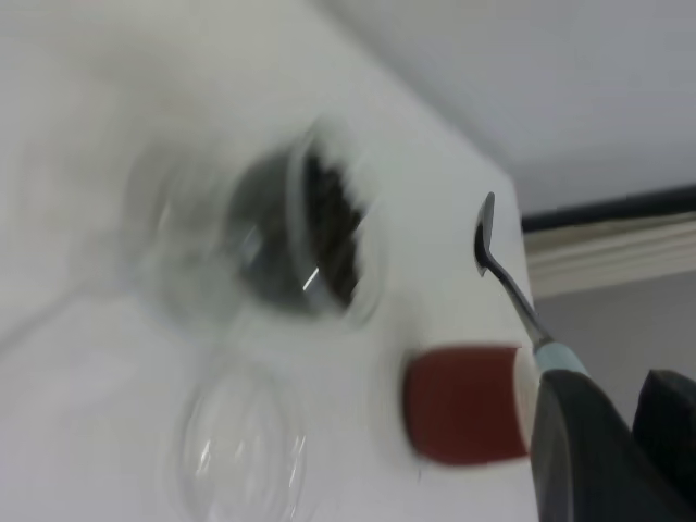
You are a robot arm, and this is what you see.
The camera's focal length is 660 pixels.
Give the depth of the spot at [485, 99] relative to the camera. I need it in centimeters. Around 72.6 centimeters.
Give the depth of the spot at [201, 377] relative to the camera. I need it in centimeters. Around 30.3 centimeters.
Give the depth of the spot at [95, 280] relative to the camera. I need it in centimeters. Around 25.6 centimeters.
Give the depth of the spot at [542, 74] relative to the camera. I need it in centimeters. Around 69.3 centimeters.
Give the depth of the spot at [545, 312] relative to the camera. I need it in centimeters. Around 170.6 centimeters.
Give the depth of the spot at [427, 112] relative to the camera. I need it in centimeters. Around 66.6 centimeters.
